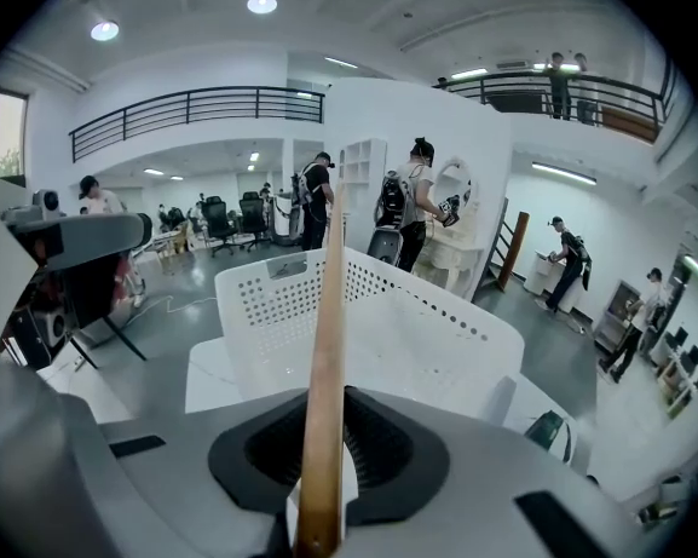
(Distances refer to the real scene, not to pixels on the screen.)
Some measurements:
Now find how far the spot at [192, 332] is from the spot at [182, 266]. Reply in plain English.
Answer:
The spot at [192, 332] lies at a distance from the spot at [182, 266] of about 2.00 m.
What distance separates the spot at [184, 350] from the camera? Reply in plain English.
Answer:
The depth at the spot at [184, 350] is 1.08 m.
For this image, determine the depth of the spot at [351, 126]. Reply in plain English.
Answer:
In this image, the depth of the spot at [351, 126] is roughly 2.76 m.
